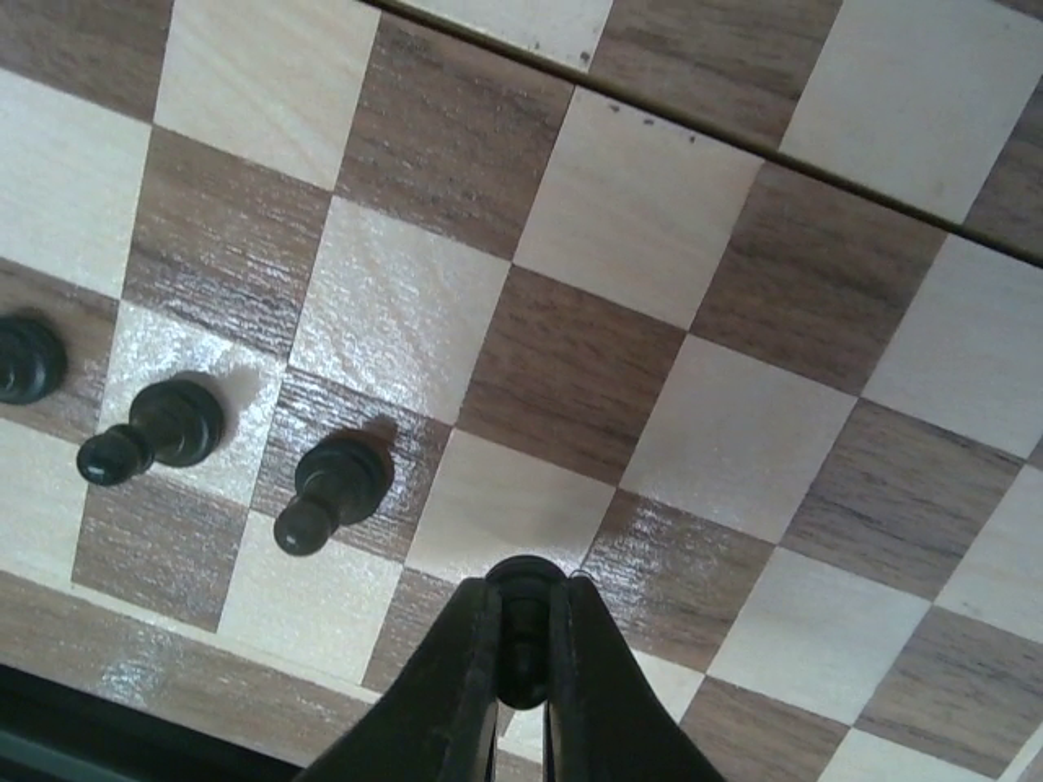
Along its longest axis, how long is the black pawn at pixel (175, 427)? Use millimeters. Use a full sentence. In real life, the black pawn at pixel (175, 427) is about 22 millimeters long.
